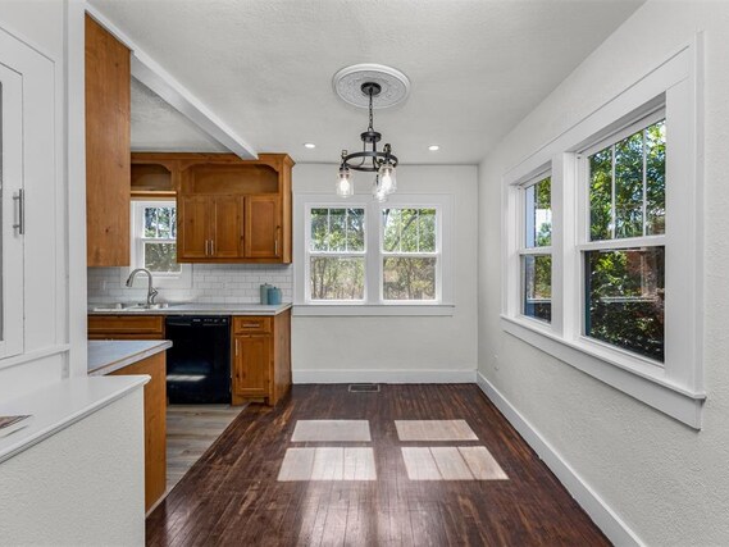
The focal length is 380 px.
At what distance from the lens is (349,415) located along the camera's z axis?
347 centimetres

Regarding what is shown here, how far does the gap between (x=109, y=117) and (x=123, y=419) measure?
1.32 meters

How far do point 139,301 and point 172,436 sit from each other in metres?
1.94

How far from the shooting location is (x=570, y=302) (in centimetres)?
234

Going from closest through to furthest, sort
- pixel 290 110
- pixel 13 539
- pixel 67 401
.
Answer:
pixel 13 539, pixel 67 401, pixel 290 110

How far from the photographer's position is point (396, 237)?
4462 mm

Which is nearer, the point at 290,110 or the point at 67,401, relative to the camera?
the point at 67,401

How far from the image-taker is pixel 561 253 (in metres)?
2.39

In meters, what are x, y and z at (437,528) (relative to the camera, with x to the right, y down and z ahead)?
(0.38, 1.31, 1.96)

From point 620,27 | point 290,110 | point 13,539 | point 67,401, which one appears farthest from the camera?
point 290,110

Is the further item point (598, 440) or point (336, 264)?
point (336, 264)

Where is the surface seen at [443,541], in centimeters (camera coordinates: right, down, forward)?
(39, 131, 187)

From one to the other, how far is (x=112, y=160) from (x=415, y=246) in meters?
3.21

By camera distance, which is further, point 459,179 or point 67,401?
point 459,179

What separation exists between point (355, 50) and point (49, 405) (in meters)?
2.02

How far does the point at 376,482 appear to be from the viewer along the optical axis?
93.8 inches

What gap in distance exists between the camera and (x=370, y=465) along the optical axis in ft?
8.47

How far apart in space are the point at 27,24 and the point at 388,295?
11.9ft

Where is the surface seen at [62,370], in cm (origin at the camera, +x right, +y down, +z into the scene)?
(-117, 38, 153)

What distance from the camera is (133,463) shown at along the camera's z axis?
5.10ft

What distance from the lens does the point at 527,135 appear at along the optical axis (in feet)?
9.59

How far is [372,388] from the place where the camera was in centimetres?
420

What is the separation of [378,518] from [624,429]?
132cm
